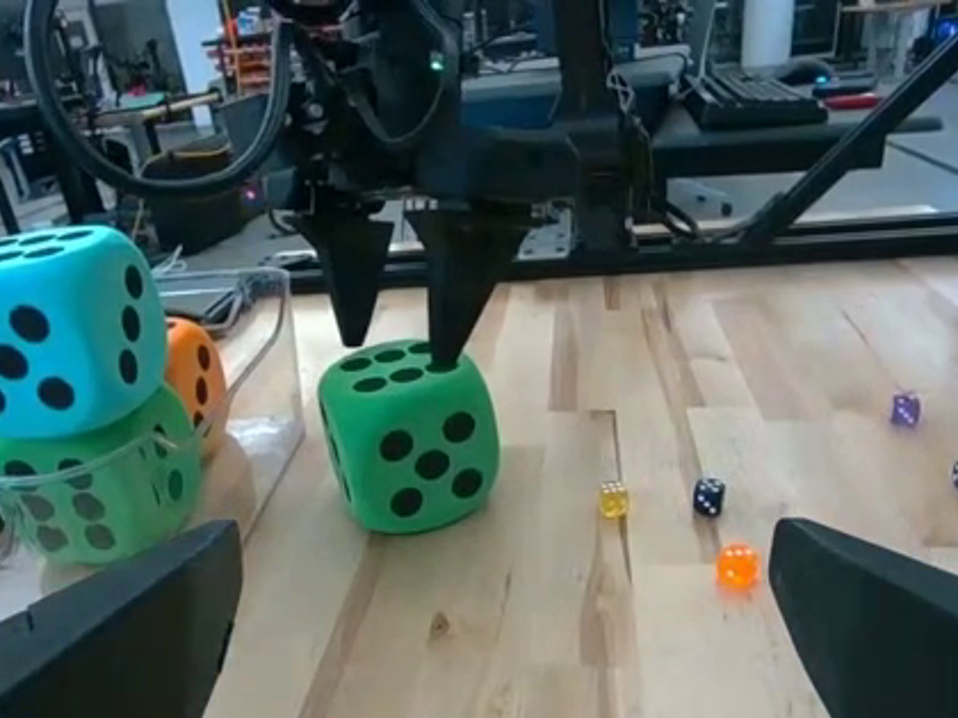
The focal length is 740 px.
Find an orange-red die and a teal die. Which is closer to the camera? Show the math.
Orange-red die: at (195, 363), depth ≈ 46.2 cm
Teal die: at (28, 320), depth ≈ 30.7 cm
Depths: 30.7 < 46.2
Answer: teal die
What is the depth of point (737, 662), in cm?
28.8
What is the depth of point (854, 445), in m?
0.411
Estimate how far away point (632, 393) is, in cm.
49.8
